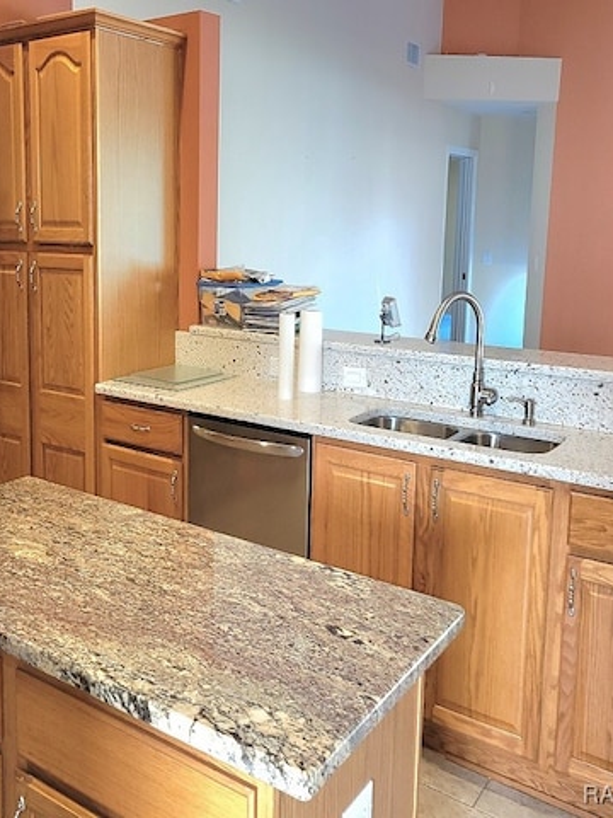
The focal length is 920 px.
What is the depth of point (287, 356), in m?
3.29
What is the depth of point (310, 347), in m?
3.30
